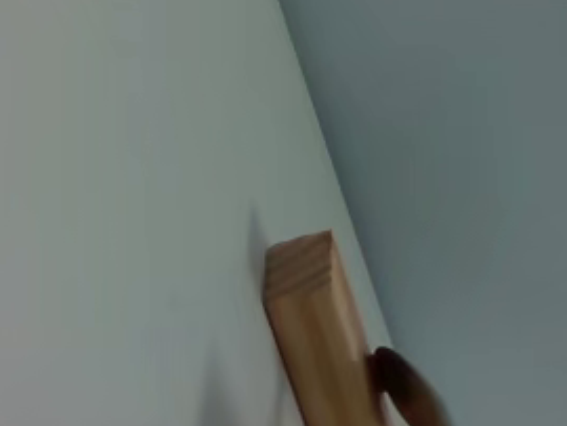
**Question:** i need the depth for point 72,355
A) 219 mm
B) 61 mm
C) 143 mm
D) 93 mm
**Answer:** C) 143 mm

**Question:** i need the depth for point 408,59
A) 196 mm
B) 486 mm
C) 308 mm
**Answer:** B) 486 mm

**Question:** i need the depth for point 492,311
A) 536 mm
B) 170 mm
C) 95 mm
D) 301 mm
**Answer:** A) 536 mm

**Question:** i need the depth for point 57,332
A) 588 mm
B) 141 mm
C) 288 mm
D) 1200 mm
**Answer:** B) 141 mm

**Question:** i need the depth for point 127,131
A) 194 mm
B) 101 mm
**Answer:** A) 194 mm

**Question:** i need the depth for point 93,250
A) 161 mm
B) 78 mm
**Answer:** A) 161 mm

